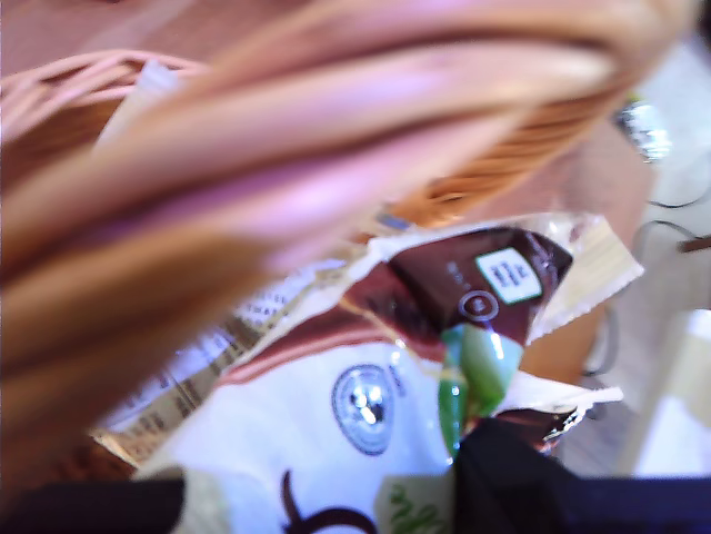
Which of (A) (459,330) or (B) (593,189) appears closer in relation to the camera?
(A) (459,330)

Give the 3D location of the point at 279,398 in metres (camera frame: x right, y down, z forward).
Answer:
(-0.013, 0.019, 0.076)

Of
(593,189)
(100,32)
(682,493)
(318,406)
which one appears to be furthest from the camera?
(593,189)

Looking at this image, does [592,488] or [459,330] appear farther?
[459,330]

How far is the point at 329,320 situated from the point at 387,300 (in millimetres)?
12

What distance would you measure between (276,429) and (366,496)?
1.6 centimetres

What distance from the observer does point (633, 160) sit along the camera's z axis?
1.541 ft

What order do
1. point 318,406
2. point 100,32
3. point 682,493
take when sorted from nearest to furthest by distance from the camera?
1. point 682,493
2. point 318,406
3. point 100,32

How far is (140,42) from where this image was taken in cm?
28.9

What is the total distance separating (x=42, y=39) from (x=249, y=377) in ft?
0.910

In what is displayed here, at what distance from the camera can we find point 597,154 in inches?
17.72

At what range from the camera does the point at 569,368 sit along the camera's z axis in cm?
37.7

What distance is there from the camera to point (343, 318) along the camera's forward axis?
0.088m

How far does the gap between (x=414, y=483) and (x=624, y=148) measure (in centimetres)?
48.0

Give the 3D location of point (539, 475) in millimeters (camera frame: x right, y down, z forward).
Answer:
(27, 31, 78)

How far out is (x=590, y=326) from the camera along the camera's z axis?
39.4 cm

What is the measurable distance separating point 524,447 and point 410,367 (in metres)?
0.025

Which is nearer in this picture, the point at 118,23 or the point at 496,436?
the point at 496,436

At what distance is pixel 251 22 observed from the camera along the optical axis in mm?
324

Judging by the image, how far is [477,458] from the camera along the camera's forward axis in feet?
0.278

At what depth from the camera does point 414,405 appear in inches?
3.21

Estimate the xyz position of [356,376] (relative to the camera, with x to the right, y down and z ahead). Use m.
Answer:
(-0.001, 0.017, 0.080)
